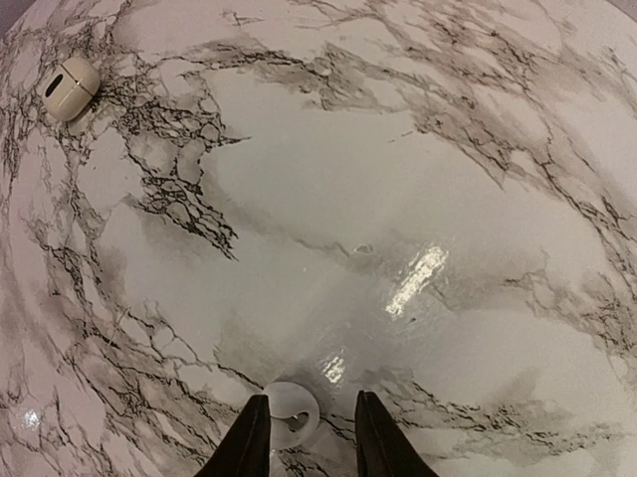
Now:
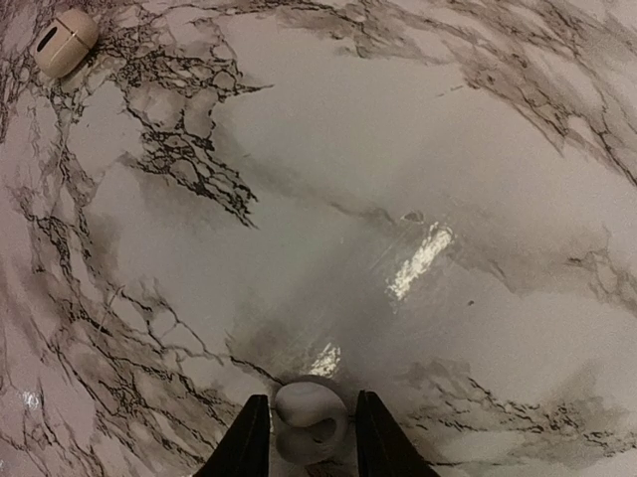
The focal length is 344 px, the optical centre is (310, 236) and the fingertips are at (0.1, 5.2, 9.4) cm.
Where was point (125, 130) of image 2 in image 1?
[128, 174]
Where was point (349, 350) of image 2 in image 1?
[312, 359]
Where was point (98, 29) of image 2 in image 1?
[99, 76]
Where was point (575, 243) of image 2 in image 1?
[512, 266]
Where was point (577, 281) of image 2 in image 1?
[514, 299]
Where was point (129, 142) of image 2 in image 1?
[132, 185]
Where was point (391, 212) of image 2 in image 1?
[345, 245]
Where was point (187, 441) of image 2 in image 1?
[183, 436]
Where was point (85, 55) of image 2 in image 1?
[89, 100]
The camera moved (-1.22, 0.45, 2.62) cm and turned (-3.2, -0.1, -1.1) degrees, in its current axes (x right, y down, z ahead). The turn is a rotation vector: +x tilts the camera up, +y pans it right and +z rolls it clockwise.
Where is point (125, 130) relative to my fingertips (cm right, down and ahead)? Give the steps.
Match in image 1: (128, 174)
Lens distortion: too large to triangulate
Depth ≈ 13.8 cm
Right of the camera ≈ -8.5 cm
Down from the camera ≈ -4.9 cm
Offset = (right, down, depth) − fingertips = (-8.5, -4.9, 13.8) − (0.1, 5.2, 9.4) = (-8.6, -10.1, 4.4) cm
Between the fingers? no
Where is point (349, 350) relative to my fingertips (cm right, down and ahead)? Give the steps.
Match in image 1: (312, 359)
Lens distortion: small
Without the rotation = (312, 359) rotated by (3.2, 0.1, 1.1) degrees = (310, 338)
Shift in x = 310 − 349 = -39 px
Pixels from centre = 310 − 310 = 0 px
Depth = (focal length × move right − pixels from centre × move ahead) / shift = (344 × (-1.22) − 0 × 2.62) / (-39) = (-419.68 − 0) / (-39) = -419.68 / (-39) = 10.8 cm
Right of the camera = (x − centre x) × depth / focal length = (349 − 310) × 10.8 / 344 = 1.2 cm
Down from the camera = (y − centre y) × depth / focal length = (350 − 236) × 10.8 / 344 = 3.6 cm
Offset = (right, down, depth) − fingertips = (1.2, 3.6, 10.8) − (0.1, 5.2, 9.4) = (1.1, -1.6, 1.4) cm
Between the fingers? no
